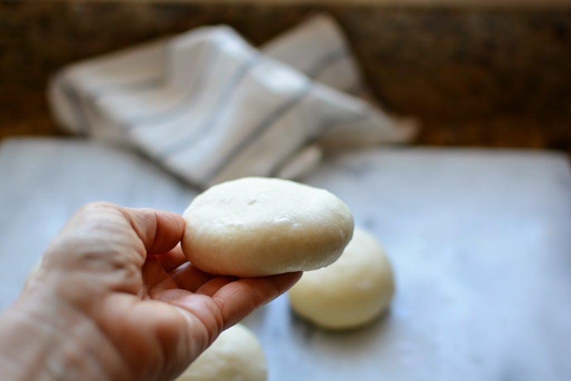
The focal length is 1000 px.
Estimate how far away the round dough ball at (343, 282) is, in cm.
62.0
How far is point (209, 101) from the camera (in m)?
0.76
